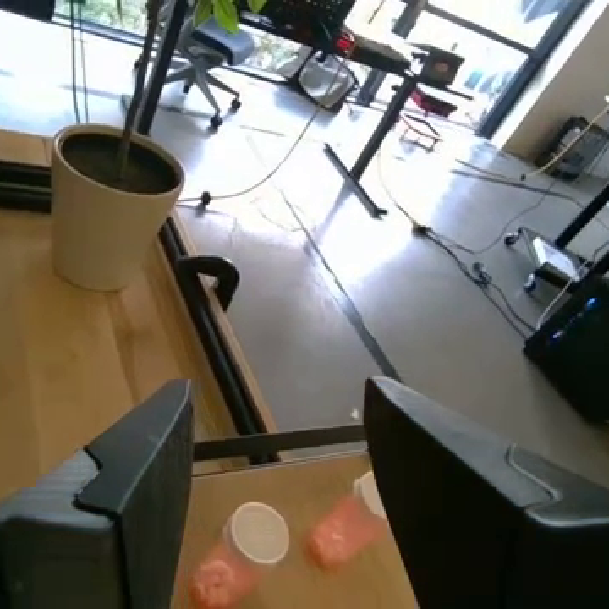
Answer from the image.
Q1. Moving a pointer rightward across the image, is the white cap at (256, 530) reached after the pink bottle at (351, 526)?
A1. No

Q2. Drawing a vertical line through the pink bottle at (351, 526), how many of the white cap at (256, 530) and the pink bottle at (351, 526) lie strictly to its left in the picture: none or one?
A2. One

